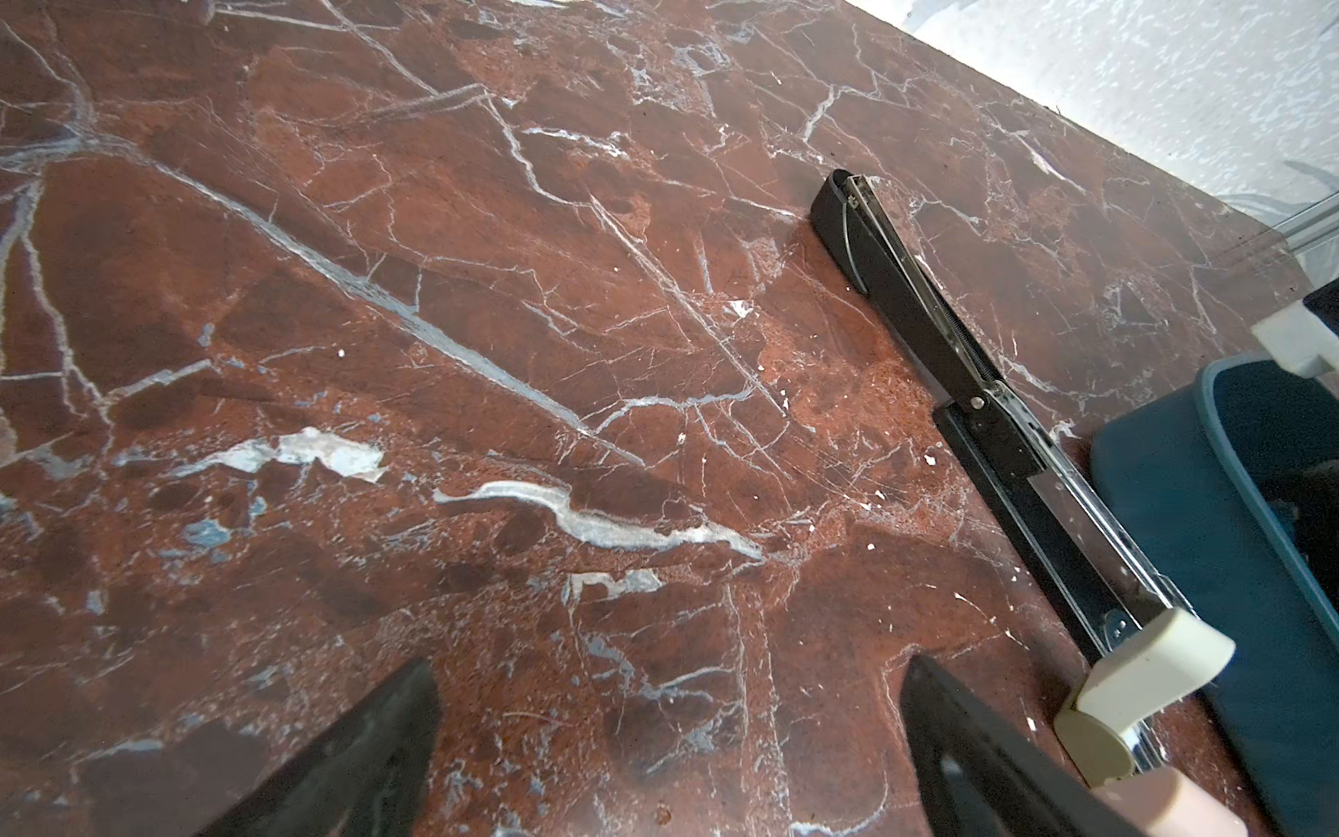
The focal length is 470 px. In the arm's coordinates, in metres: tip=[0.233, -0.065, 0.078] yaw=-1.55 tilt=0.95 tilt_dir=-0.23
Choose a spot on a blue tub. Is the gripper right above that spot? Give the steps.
Blue tub: at (1155, 483)
Going straight down, the gripper lands at: (590, 676)
Gap right in the picture ≈ 0.287 m
Gap up in the picture ≈ 0.079 m
Picture right, in the arm's axes = (cos(yaw), sin(yaw)) = (cos(-1.55), sin(-1.55)) = (0.021, -1.000)
Picture up, in the arm's axes = (-sin(yaw), cos(yaw)) = (1.000, 0.021)
Move = gap right · picture right + gap up · picture up = 0.287 · (0.021, -1.000) + 0.079 · (1.000, 0.021) = (0.085, -0.285) m
Target = tip + move = (0.233, -0.065) + (0.085, -0.285) = (0.318, -0.350) m
Length of the move = √(0.085² + (-0.285)²) = 0.297 m
Lined up (within 0.02 m)? 0.297 ≥ 0.02, so no
